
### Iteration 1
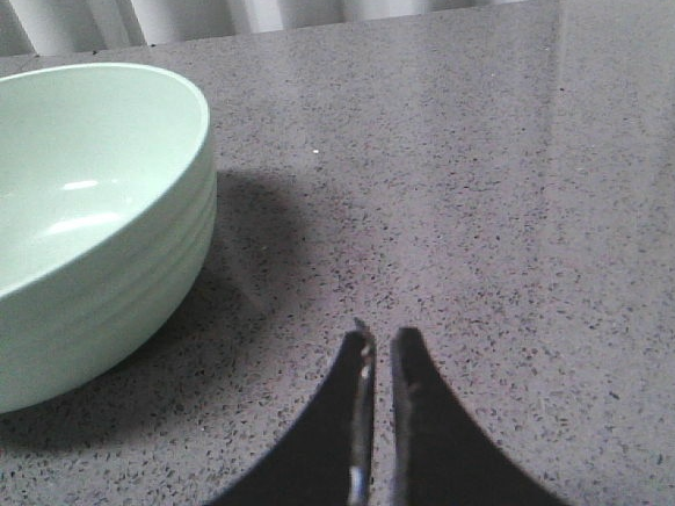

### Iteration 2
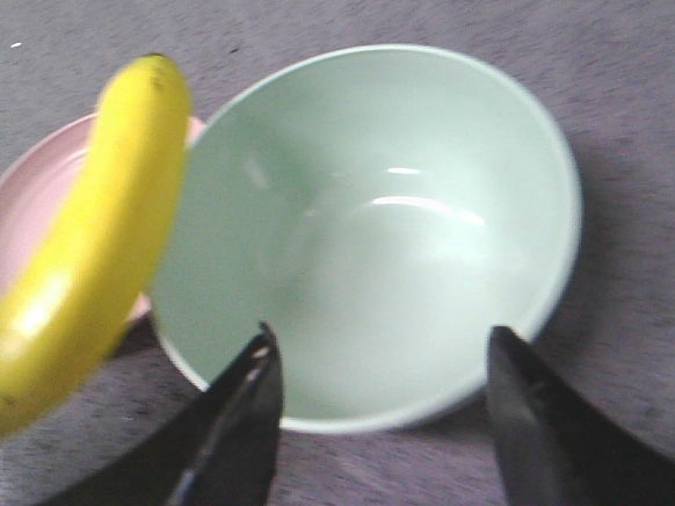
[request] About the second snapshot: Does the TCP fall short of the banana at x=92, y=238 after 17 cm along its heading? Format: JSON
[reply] {"estimate": false}
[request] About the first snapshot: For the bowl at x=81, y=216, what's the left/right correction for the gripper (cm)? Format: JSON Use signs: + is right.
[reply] {"right_cm": -17.0}
